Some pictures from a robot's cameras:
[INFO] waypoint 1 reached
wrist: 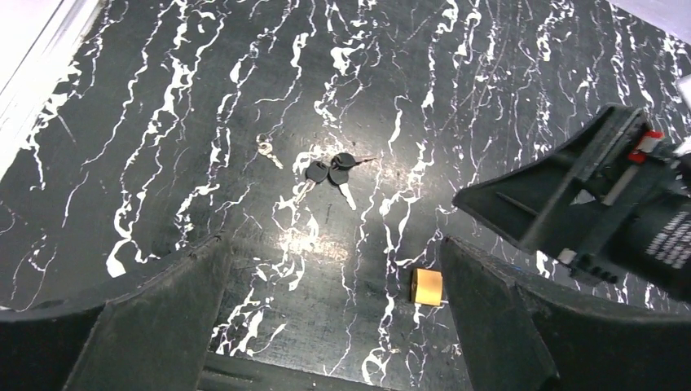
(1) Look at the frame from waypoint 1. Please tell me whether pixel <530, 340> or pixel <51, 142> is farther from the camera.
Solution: Pixel <51, 142>
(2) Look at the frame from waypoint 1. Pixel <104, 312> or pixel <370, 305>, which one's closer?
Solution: Pixel <104, 312>
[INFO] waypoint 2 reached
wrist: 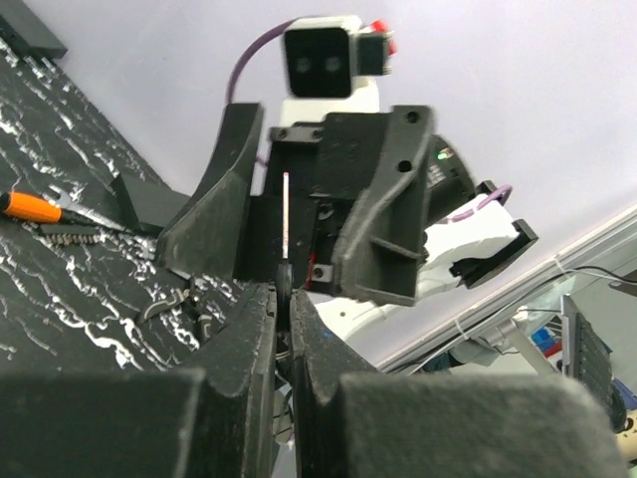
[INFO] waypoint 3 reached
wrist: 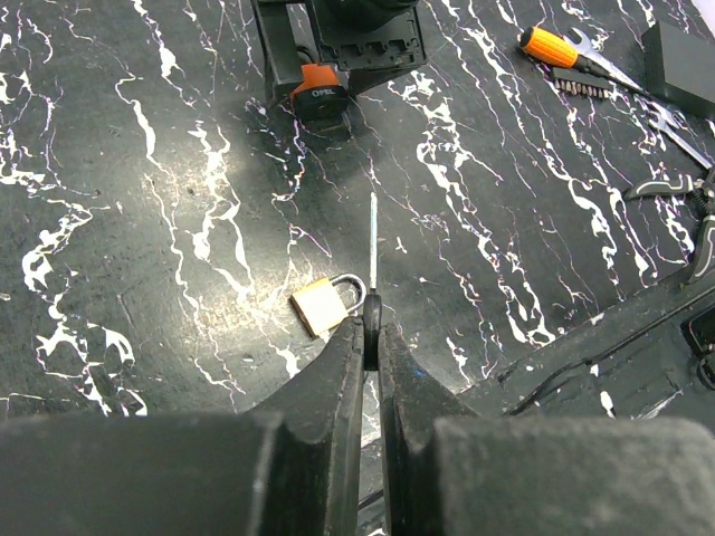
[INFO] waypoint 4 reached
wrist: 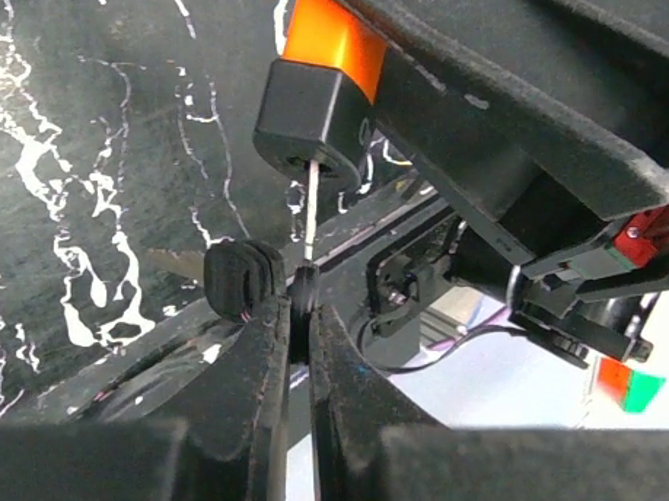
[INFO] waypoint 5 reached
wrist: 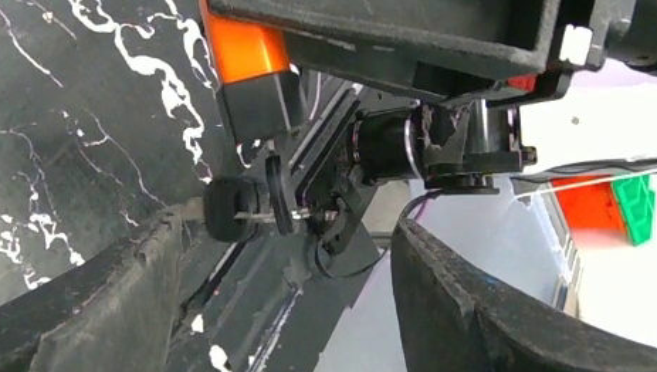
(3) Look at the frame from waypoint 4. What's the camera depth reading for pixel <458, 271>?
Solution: 47.4 centimetres
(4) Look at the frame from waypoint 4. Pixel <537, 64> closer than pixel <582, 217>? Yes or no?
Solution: Yes
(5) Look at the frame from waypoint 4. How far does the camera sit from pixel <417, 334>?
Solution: 50.2 centimetres
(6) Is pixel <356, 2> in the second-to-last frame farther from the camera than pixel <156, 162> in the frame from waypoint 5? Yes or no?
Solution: No
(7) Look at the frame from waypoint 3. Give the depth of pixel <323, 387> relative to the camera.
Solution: 9.1 centimetres
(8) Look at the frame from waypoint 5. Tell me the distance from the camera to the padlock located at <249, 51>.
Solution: 15.3 centimetres
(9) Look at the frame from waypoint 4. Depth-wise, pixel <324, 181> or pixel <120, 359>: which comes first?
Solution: Pixel <324, 181>
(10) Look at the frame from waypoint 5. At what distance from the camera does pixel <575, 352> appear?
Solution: 7.0 centimetres
